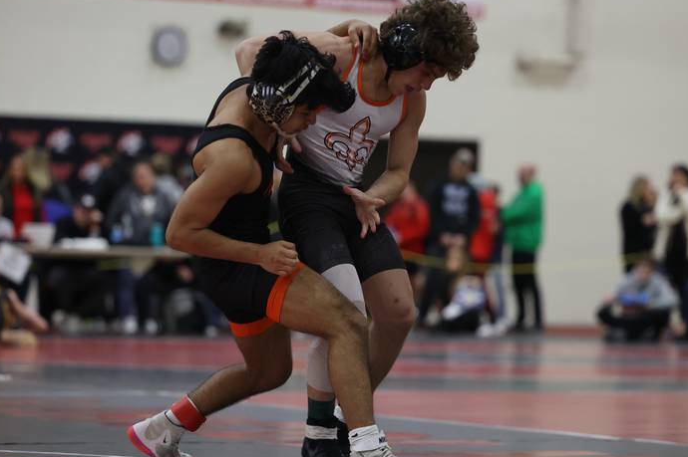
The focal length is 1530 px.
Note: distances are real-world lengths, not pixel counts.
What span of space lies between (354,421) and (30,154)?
1203 cm

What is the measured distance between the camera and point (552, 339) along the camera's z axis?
681 inches

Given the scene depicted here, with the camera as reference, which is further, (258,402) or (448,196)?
(448,196)

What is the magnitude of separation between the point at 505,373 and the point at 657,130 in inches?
472

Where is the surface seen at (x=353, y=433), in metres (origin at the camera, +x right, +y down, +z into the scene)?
(0.03, 0.63, 4.73)

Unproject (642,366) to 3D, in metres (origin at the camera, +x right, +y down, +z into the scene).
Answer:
(2.41, 1.12, 12.37)

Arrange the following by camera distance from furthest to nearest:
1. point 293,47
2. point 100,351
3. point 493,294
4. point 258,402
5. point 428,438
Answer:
1. point 493,294
2. point 100,351
3. point 258,402
4. point 428,438
5. point 293,47

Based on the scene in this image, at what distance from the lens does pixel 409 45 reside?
5104 millimetres

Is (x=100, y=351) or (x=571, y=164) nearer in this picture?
(x=100, y=351)

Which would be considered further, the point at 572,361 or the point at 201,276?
the point at 572,361

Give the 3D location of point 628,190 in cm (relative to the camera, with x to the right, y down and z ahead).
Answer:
(405, -54, 2177)

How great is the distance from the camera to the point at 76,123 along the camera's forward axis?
64.1ft

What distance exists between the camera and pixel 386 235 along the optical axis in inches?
215

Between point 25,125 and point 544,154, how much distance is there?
24.1 feet

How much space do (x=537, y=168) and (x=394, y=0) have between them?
4267mm

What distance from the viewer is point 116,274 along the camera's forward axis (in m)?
16.1

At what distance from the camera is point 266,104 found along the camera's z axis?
4.70 meters

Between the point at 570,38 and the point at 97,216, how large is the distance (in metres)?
8.45

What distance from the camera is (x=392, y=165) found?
220 inches

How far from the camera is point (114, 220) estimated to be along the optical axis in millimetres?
16239

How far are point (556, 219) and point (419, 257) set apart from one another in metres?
4.46

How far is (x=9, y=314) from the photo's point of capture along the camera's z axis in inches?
506

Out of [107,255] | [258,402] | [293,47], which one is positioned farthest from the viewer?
[107,255]
